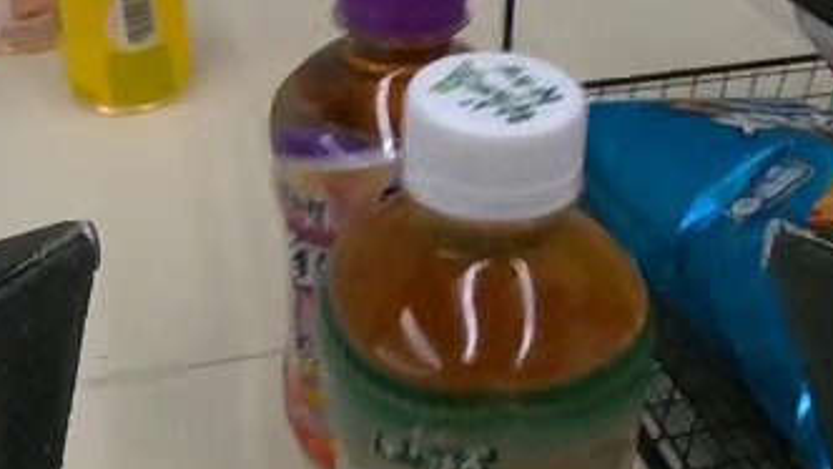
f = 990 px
### Give me the width of the white cap @ 495,121, please. Answer in centimeters. Tell me briefly.
About 2.8 centimeters, judging by the image.

### Where along the depth axis is the white cap @ 495,121, counting from the camera, in centimeters? Tell me briefly.
It's 15.6 centimeters away.

